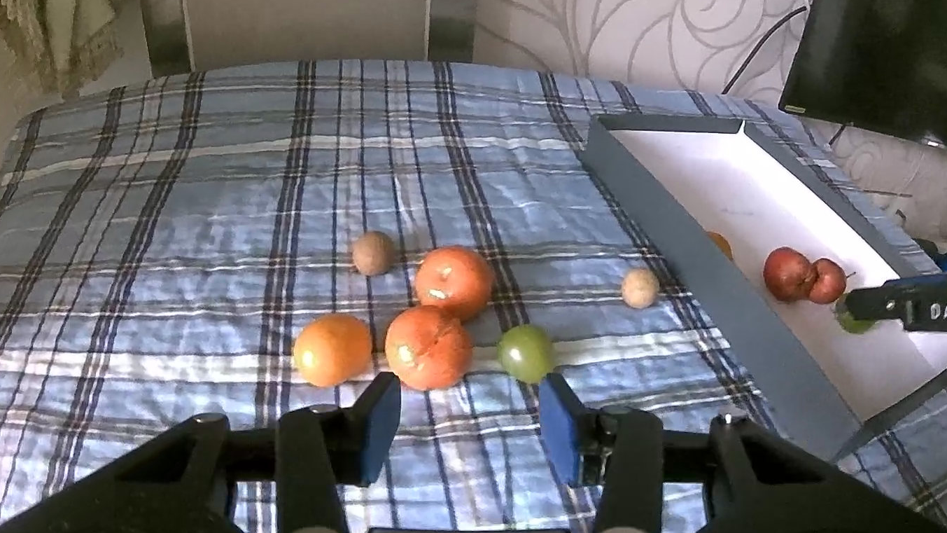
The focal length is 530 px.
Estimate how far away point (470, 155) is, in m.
0.408
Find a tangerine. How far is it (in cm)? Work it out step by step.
Location: (454, 277)
Edge pixels: (420, 266), (490, 294)
Span in pixels = sqrt((490 - 420)^2 + (294 - 266)^2) = 75 px
Real span: about 3.8 cm
Distance from the camera = focal length * real span / span in pixels = 530 * 3.8 / 75 = 26.9 cm
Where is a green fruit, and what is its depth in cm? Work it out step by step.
Location: (528, 356)
Edge pixels: (506, 370), (548, 335)
Span in pixels = sqrt((548 - 506)^2 + (370 - 335)^2) = 55 px
Real span: about 2.6 cm
Distance from the camera = focal length * real span / span in pixels = 530 * 2.6 / 55 = 25.1 cm
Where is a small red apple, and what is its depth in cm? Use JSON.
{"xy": [827, 289], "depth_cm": 28.1}
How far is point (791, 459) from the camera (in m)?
0.072
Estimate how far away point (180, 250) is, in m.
0.297
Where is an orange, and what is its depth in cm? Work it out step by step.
Location: (333, 347)
Edge pixels: (295, 367), (369, 330)
Span in pixels = sqrt((369 - 295)^2 + (367 - 330)^2) = 83 px
Real span: about 3.9 cm
Distance from the camera = focal length * real span / span in pixels = 530 * 3.9 / 83 = 24.9 cm
